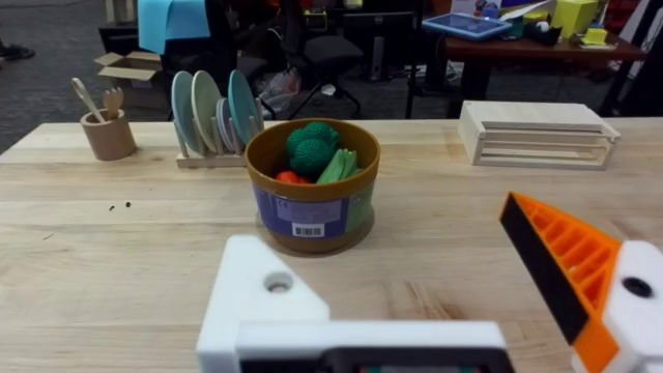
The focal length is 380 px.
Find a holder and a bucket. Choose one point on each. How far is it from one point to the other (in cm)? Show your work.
Holder: pixel (109, 135), depth ≈ 54.4 cm
Bucket: pixel (316, 216), depth ≈ 35.9 cm
Difference in the image plane ≈ 32.2 cm
Depth difference = 54.4 − 35.9 = 18.5 cm
Straight-line distance = √(difference in the image plane² + depth difference²) = √(32.2² + 18.5²) = 37.1 cm
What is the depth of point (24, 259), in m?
0.399
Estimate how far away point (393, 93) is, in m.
3.004
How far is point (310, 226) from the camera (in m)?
0.368
